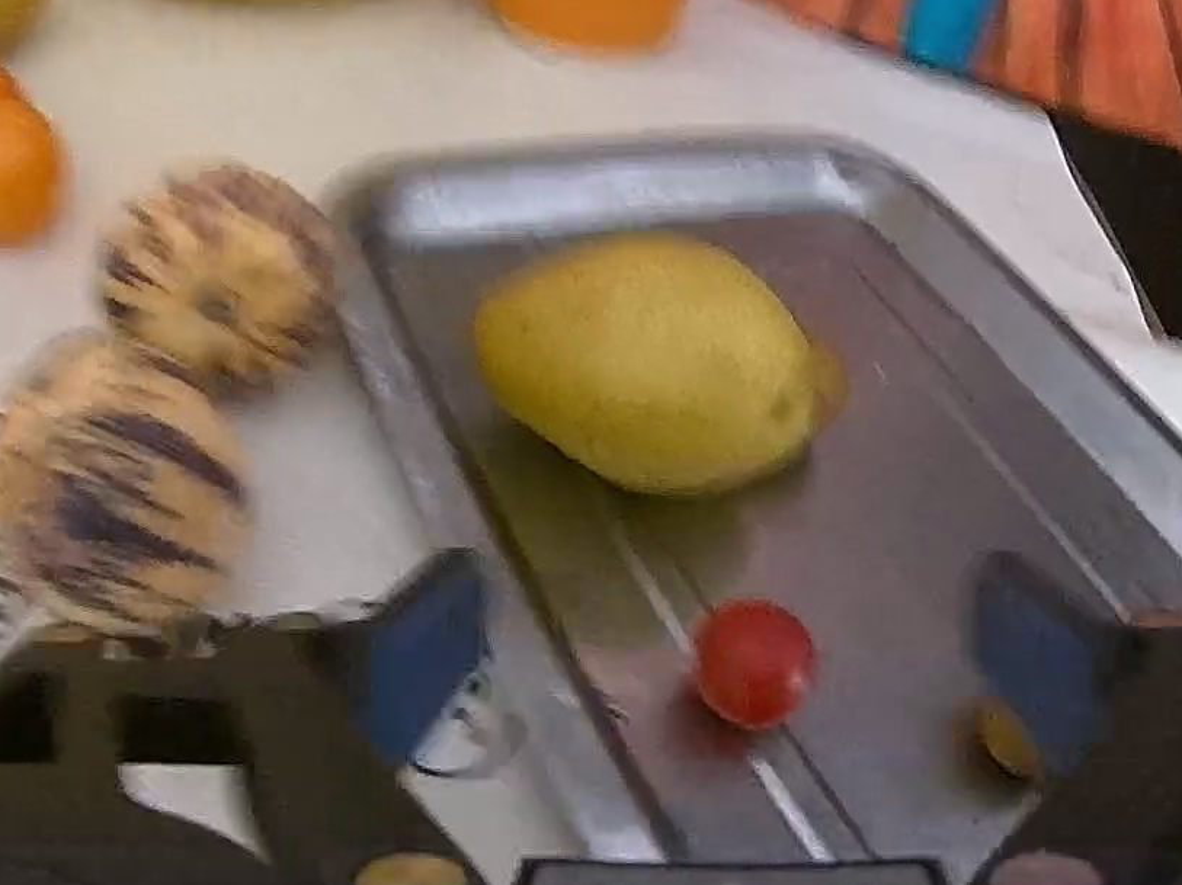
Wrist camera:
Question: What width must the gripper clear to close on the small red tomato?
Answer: 2.2 cm.

